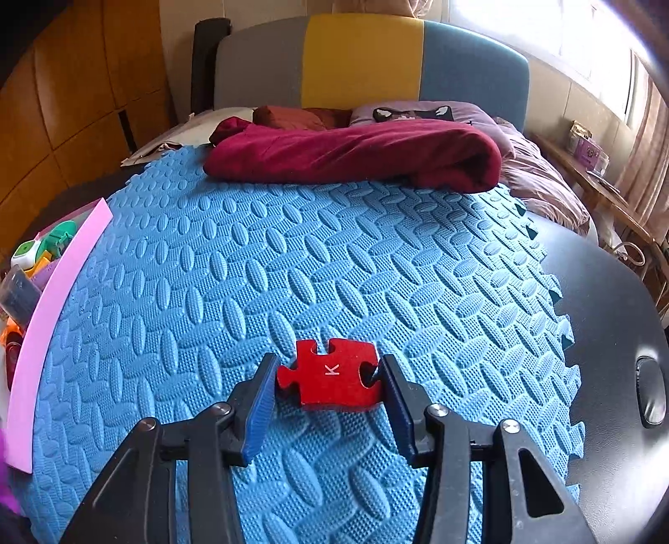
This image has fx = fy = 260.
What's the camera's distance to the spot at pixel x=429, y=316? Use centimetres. 14.7 cm
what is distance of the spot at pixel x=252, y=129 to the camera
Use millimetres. 258 mm
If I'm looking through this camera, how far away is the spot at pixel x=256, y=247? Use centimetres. 18.0 cm
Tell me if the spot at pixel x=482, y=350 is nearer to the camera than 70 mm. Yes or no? no
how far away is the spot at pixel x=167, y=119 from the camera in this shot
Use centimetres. 96.3 cm
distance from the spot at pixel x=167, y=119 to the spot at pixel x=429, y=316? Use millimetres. 1578 mm
